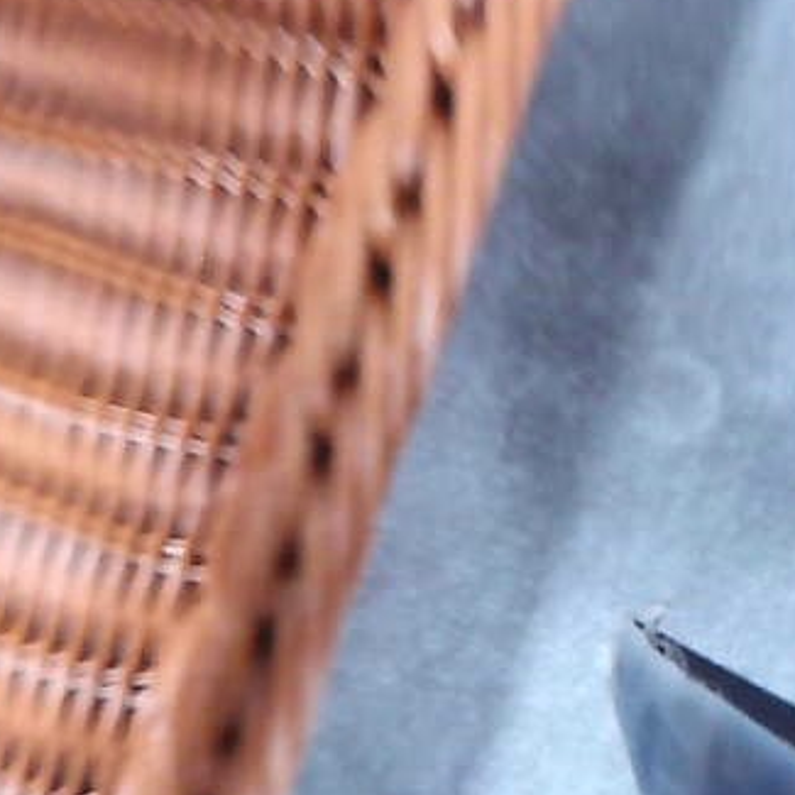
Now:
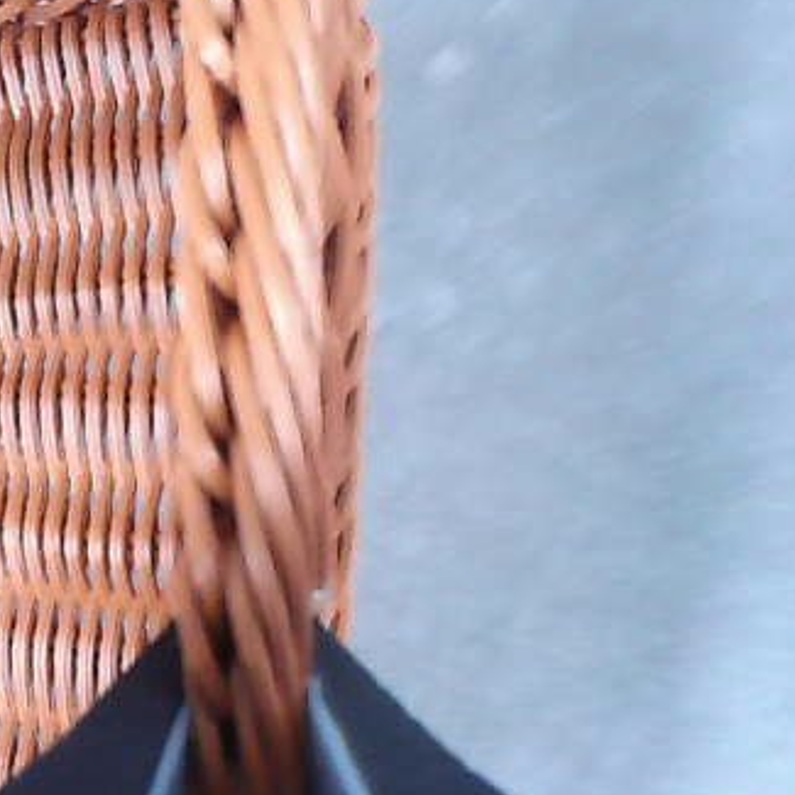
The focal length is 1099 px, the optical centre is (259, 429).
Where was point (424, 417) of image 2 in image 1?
out of view
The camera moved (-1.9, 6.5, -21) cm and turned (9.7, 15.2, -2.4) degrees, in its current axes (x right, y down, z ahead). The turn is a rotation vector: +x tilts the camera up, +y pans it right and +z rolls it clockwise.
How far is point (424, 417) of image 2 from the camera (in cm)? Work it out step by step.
Same point in image 1: out of view, so can't triangulate
Depth ≈ 38.1 cm
